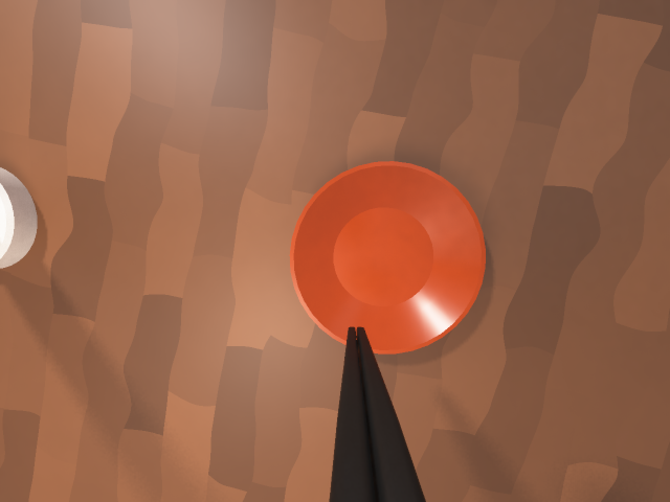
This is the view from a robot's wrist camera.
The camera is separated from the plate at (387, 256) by 229 mm.
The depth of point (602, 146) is 217 mm.
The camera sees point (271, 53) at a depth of 223 mm.
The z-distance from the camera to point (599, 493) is 242 mm.
